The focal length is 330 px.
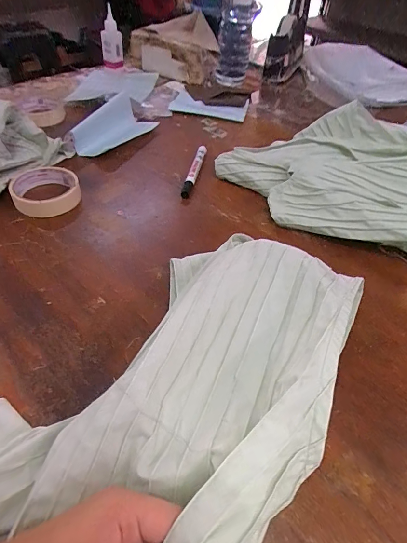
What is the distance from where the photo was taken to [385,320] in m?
0.37

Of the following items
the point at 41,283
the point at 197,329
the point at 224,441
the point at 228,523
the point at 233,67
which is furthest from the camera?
the point at 233,67

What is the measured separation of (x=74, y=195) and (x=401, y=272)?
443 millimetres

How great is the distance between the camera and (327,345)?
0.764 ft

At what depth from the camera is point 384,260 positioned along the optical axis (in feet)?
1.40

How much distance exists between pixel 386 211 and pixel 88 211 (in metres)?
0.40

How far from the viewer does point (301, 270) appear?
1.056 feet

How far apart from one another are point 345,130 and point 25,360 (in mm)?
549

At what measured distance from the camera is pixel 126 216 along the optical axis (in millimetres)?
466

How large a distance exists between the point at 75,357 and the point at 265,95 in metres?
0.77

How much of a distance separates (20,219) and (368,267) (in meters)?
0.45

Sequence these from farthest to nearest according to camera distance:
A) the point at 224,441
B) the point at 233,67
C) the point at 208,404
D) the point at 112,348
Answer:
the point at 233,67, the point at 112,348, the point at 208,404, the point at 224,441

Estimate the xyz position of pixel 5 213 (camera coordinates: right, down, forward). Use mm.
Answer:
(-264, -77, 443)

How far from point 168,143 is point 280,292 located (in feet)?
1.37

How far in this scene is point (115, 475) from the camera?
212 millimetres

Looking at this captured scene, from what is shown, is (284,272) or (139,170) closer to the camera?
(284,272)

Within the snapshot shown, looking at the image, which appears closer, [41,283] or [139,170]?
[41,283]

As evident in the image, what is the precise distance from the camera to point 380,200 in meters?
0.43

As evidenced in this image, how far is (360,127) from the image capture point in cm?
53.3

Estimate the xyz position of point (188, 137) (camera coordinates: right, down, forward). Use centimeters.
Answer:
(-2.8, -25.4, 63.2)

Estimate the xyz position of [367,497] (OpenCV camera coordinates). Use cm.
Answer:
(12.6, 17.5, 25.7)

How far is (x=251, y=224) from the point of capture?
47.1 cm

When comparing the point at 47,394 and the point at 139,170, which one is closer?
the point at 47,394
